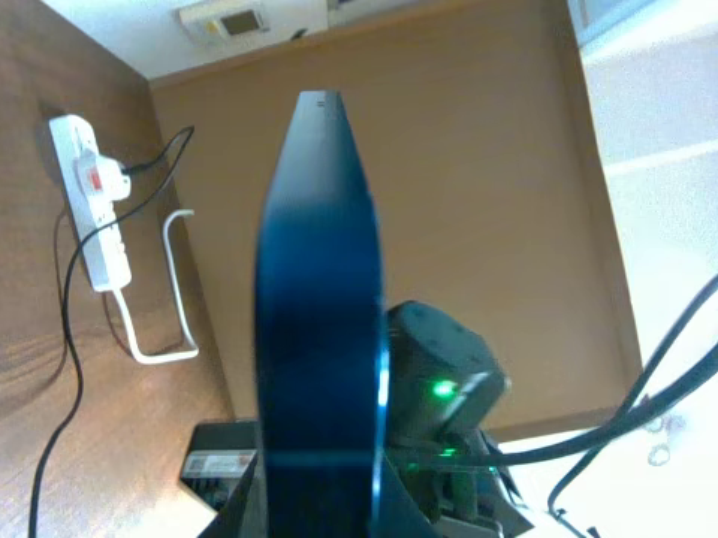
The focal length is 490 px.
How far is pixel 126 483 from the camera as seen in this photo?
521 millimetres

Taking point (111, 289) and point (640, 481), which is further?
point (640, 481)

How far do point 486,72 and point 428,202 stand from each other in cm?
26.8

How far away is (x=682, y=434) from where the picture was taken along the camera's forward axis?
2627mm

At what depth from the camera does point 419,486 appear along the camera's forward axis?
0.939 feet

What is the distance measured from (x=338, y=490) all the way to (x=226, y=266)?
0.921 m

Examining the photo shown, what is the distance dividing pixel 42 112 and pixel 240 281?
49.0 cm

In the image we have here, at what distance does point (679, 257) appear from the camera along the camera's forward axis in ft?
7.565

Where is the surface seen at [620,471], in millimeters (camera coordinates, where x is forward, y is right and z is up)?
(2669, 1384, -1080)

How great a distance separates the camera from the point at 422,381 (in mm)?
250

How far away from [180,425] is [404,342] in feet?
1.834

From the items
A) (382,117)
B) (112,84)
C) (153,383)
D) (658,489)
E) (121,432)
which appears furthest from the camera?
(658,489)

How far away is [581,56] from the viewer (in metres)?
0.937

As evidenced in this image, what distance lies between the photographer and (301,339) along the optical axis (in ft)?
0.183

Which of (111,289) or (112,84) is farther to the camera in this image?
(112,84)

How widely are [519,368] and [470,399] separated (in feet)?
2.481

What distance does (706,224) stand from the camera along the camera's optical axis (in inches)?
89.99

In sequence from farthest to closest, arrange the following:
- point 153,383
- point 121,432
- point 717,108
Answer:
point 717,108
point 153,383
point 121,432

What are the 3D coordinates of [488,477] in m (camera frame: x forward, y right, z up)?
(0.301, 0.078, -0.127)

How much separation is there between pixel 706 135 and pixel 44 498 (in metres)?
2.515

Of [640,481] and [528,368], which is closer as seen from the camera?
[528,368]

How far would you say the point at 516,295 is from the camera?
37.61 inches

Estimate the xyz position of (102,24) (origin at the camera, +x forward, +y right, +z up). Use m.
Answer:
(0.666, -0.368, 0.351)
